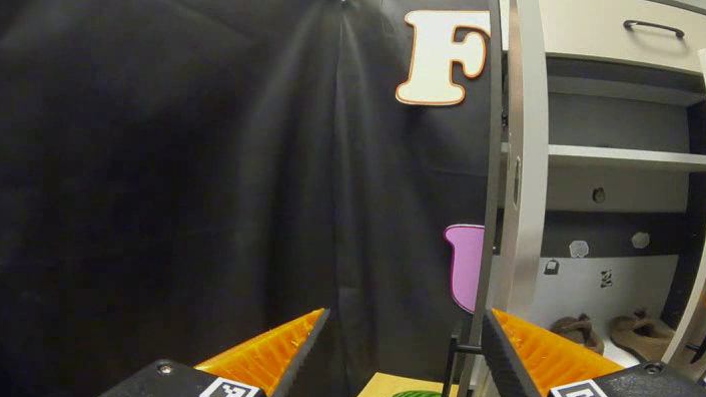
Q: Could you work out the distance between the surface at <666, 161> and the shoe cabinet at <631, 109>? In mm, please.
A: 268 mm.
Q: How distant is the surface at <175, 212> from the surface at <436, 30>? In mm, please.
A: 645 mm.
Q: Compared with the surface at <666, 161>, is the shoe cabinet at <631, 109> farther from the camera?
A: Yes.
